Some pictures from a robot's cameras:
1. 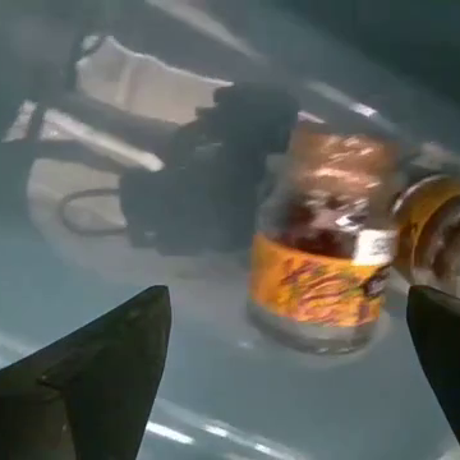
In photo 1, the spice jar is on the right.
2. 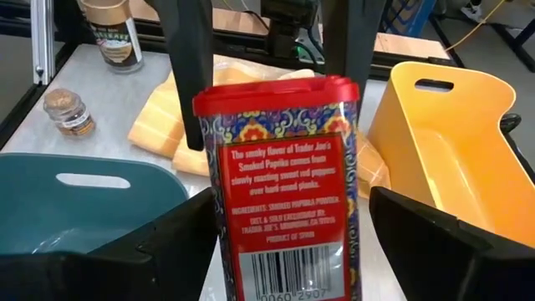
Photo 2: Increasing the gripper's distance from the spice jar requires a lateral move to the right.
